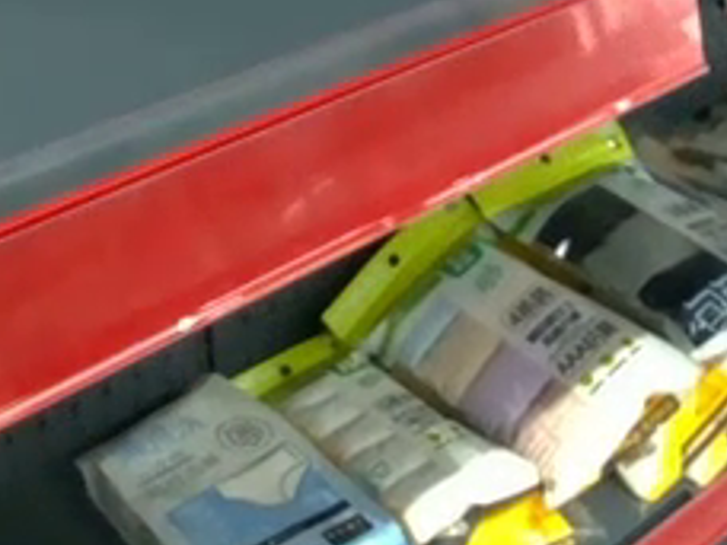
Say which is nearer to the lens: the shelf located at (231, 58) or pixel (269, 495).
=> shelf located at (231, 58)
Say which is nearer to the lens: pixel (709, 466) or pixel (125, 253).
=> pixel (125, 253)
Say which is nearer to the lens: pixel (183, 435) or pixel (550, 189).
=> pixel (183, 435)
What's the 3D distance pixel (269, 495) to the shelf located at (231, 58)? (in inches) Digits only.
=> 16.6
Say the depth of pixel (623, 256). (in inches) Digits only.
=> 29.9
Give me the depth of pixel (706, 486). (in inches) Digits only.
=> 28.3
Next, the distance between pixel (706, 486) and pixel (550, 189). (in inches) Digits only.
=> 9.8
